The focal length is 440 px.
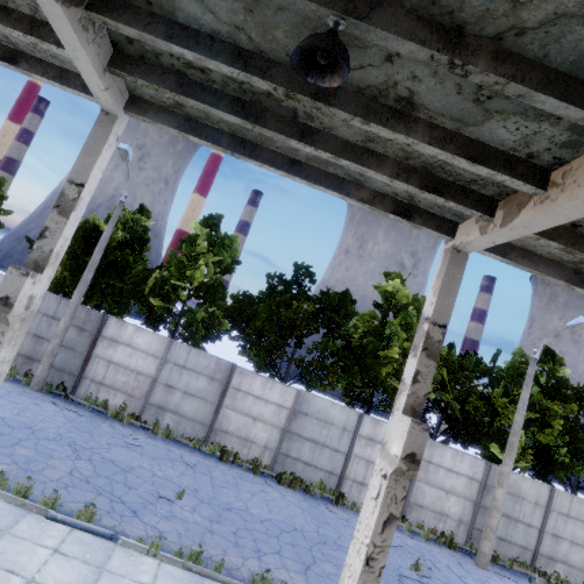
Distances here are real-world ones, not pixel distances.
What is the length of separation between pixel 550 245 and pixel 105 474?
12.5 metres

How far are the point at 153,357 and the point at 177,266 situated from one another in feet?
15.5

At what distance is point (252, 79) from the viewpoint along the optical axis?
4835mm

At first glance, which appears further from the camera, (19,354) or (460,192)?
(19,354)

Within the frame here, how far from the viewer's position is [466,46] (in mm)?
3738

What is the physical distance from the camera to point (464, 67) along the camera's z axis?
12.4 ft

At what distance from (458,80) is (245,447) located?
17755 millimetres

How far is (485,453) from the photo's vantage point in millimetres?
25740

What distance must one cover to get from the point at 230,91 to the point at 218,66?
2.97 ft

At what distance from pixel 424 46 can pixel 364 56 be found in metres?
0.85

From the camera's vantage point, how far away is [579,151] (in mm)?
4744

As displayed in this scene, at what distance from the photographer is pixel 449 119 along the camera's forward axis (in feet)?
16.0

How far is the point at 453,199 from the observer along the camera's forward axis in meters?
6.04

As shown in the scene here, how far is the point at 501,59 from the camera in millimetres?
3772

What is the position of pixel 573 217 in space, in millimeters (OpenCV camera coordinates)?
(3077, -848, 4926)

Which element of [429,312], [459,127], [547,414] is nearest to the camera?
[459,127]

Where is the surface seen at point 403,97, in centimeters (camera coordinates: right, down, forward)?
(123, -218, 476)

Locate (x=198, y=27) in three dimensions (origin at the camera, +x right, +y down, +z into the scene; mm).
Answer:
(-1083, -3039, 4697)

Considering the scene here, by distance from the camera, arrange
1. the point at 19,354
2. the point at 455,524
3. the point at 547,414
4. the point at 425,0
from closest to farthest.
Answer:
the point at 425,0 → the point at 19,354 → the point at 455,524 → the point at 547,414

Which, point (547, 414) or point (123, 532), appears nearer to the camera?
point (123, 532)

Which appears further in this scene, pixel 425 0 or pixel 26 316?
pixel 26 316

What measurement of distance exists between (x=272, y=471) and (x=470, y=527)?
894 cm

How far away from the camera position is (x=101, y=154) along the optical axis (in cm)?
648
